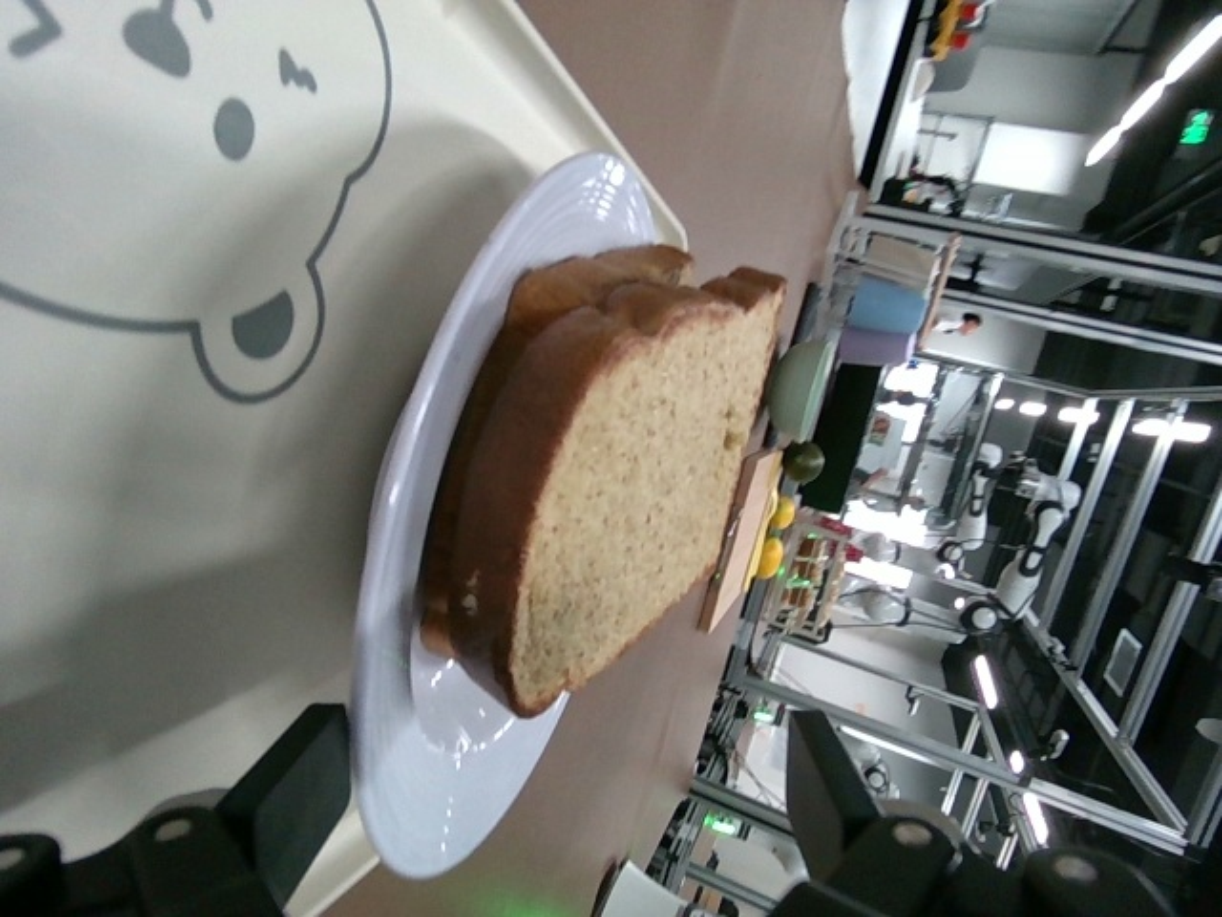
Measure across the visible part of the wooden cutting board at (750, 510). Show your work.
Physical size ≈ 25.1 cm
Opposite edges: (719, 621), (768, 450)
Apparent size = √((768 − 719)² + (621 − 450)²) = 178 px
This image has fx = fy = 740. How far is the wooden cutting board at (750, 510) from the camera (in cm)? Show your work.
Distance = focal length × physical size ÷ apparent size = 740 × 25.1 ÷ 178 = 104.3 cm
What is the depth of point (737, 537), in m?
0.963
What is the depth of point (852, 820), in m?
0.114
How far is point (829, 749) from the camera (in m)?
0.132
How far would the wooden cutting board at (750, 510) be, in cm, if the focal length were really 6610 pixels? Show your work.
Distance = focal length × physical size ÷ apparent size = 6610 × 25.1 ÷ 178 = 932.1 cm
